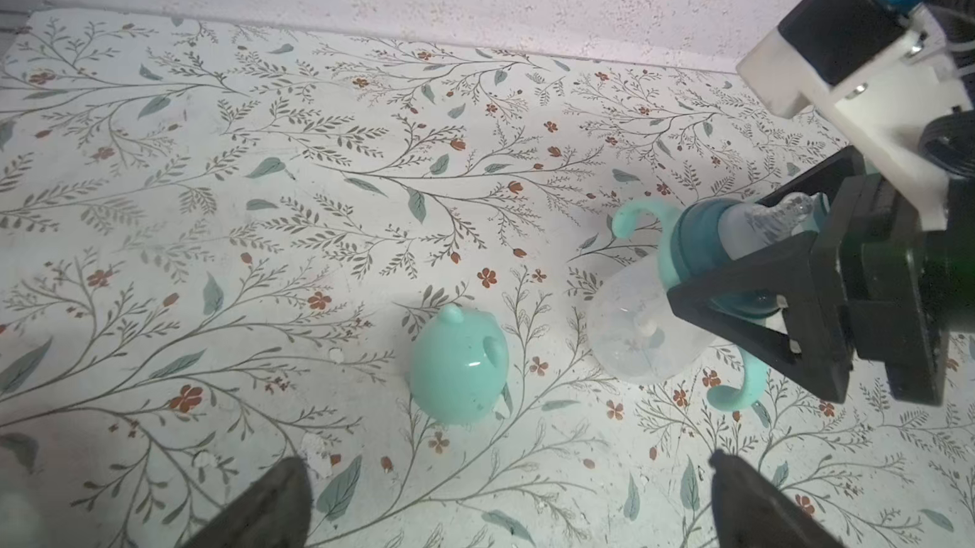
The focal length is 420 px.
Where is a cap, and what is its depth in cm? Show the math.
Pixel: (459, 368)
Edges: (410, 355), (507, 377)
Span in the image = √((507 − 410)² + (377 − 355)²) = 99 px
Real span ≈ 6.1 cm
Depth = focal length × real span / span in the image = 420 × 6.1 / 99 = 25.9 cm
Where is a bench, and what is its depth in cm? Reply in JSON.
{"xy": [209, 159], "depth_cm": 34.8}
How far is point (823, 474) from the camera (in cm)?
31.2
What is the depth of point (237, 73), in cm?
41.1
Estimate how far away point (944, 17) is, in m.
0.149
